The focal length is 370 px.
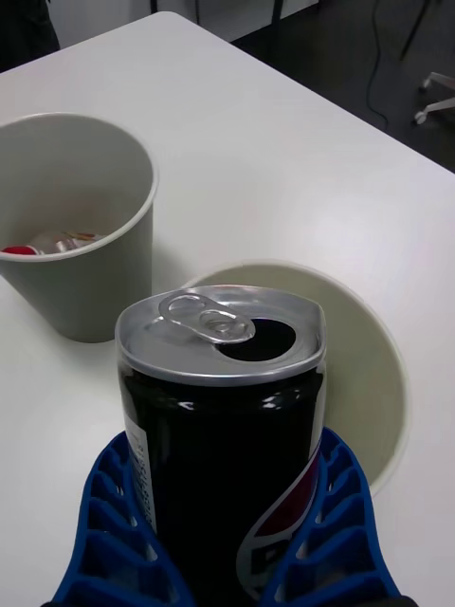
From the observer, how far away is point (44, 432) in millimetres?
453

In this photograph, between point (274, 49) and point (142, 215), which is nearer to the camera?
point (142, 215)

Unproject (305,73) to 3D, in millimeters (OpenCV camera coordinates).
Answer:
(554, -1572, 2487)

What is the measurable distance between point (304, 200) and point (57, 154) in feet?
1.418

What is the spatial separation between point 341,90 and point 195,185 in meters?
2.254

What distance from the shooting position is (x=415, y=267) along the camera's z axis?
0.637 metres

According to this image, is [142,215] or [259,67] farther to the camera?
[259,67]

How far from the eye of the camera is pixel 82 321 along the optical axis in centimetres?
44.9

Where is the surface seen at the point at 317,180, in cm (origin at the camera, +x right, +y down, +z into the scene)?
(18.2, -24.5, 72.4)

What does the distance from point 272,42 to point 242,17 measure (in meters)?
0.256

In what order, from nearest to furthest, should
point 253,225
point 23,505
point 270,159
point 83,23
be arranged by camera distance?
point 23,505 → point 253,225 → point 270,159 → point 83,23

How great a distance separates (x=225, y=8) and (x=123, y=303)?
2698 mm

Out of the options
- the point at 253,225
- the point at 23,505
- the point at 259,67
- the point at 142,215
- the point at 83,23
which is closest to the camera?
the point at 142,215

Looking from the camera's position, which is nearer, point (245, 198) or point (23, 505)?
point (23, 505)

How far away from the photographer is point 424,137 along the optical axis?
2.219 meters

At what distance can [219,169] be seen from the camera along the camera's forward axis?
71.9 centimetres

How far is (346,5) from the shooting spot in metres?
3.135

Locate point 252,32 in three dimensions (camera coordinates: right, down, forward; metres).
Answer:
(0.211, -1.987, 2.671)

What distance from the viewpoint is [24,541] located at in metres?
0.394

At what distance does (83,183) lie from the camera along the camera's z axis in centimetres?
47.7

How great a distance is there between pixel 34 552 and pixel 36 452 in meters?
0.102

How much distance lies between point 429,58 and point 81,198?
3.329 metres

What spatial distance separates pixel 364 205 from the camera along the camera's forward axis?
702 millimetres
